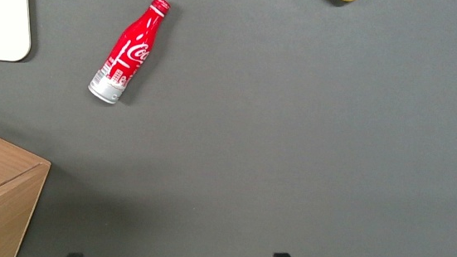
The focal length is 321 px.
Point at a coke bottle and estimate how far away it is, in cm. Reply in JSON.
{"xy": [129, 49], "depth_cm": 50.1}
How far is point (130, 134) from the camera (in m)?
0.584
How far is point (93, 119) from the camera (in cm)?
58.0
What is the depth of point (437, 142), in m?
0.568
